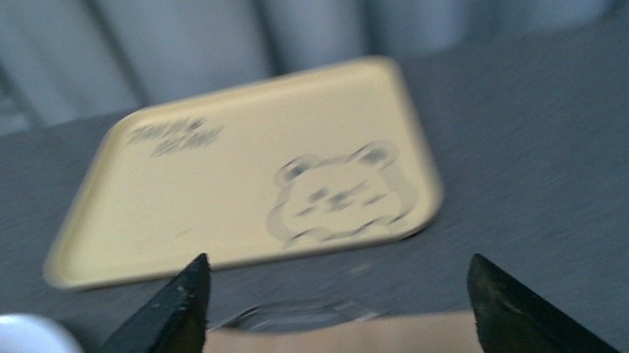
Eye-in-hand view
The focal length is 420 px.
Where along the depth axis is the plate @ (x=32, y=342), counting from the camera? A rough figure will do. Close to 290 millimetres.
To center the plate @ (x=32, y=342) on the gripper's axis, what sideways and vertical motion is required? A rough figure will do. 192 millimetres left and 179 millimetres down, roughly.
